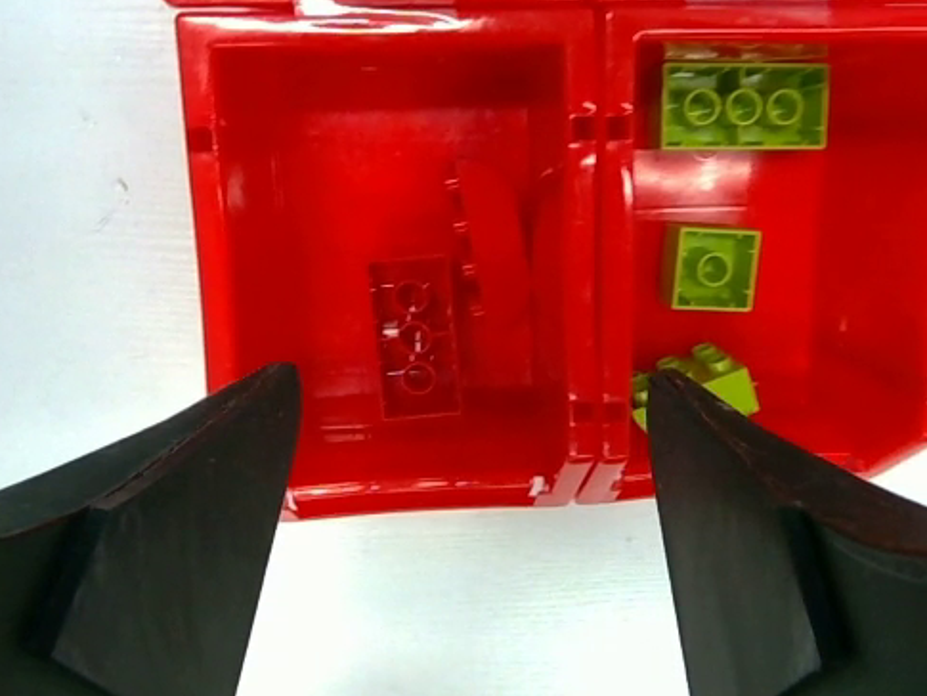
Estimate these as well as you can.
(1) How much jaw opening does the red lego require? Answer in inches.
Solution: 1.2
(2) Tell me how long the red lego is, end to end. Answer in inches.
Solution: 2.4
